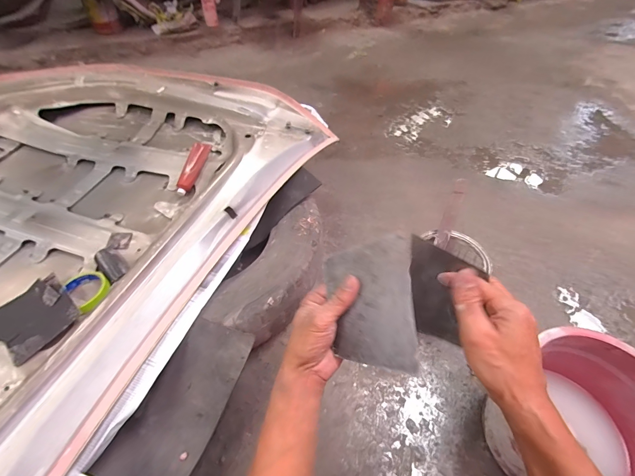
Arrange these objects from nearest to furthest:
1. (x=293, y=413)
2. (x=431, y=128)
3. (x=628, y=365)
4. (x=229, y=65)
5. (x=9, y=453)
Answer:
1. (x=293, y=413)
2. (x=9, y=453)
3. (x=628, y=365)
4. (x=431, y=128)
5. (x=229, y=65)

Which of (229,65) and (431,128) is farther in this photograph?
(229,65)

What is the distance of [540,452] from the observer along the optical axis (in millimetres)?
241

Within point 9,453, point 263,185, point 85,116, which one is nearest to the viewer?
point 9,453

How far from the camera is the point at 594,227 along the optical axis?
105.9 cm

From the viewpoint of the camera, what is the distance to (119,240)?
2.203 ft

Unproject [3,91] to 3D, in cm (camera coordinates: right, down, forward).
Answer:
(-99.2, -46.2, 97.6)

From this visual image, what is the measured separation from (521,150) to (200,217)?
1410mm

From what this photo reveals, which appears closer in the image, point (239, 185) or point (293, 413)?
point (293, 413)

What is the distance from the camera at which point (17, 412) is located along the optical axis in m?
0.442

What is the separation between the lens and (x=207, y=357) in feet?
1.886

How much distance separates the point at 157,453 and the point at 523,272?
101.2 cm

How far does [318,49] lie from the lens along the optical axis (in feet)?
6.950

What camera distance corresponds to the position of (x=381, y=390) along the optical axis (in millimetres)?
695

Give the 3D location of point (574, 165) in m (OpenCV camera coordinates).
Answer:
(1.106, -0.314, 1.330)

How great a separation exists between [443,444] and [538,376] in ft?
1.574

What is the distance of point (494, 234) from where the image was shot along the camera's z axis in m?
1.005

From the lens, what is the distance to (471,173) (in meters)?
1.213

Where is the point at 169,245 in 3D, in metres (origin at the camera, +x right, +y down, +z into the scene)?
(-0.307, 0.017, 0.644)

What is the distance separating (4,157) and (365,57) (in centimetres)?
193.4

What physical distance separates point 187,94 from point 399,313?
40.40 inches

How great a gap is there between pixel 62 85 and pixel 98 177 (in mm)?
447
